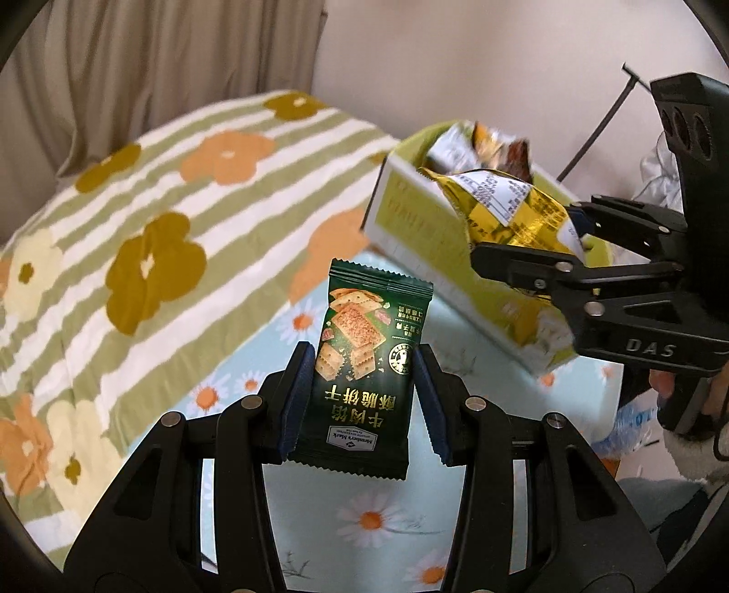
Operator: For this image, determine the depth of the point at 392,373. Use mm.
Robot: Estimated at 117mm.
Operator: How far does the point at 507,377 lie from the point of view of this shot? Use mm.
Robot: Roughly 293mm.
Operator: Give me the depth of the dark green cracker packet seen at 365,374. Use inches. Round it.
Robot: Maybe 5in.
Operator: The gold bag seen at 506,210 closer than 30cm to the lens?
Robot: yes
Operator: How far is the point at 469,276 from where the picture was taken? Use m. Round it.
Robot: 0.28m from the camera.
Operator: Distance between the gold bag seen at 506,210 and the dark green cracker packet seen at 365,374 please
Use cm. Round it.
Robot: Around 11cm.
